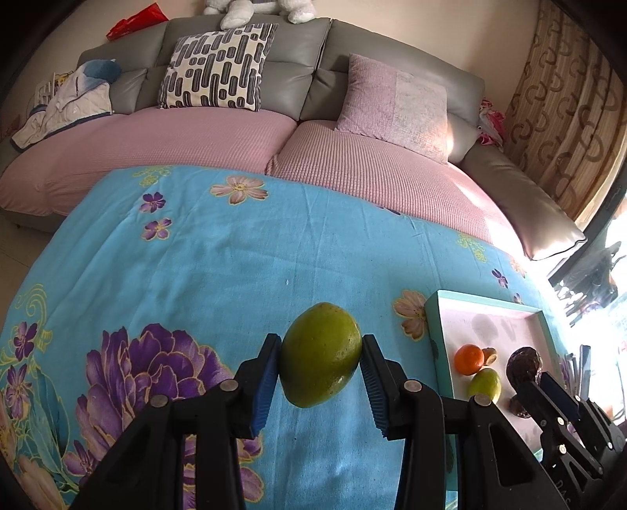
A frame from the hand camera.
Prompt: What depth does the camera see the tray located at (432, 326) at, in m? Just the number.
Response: 0.249

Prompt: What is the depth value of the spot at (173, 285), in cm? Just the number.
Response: 21.7

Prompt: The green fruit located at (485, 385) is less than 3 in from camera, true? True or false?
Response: false

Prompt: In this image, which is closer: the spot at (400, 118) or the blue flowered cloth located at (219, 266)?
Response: blue flowered cloth located at (219, 266)

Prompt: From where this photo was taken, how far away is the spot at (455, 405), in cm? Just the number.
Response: 6.7

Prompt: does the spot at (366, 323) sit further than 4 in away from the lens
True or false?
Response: true

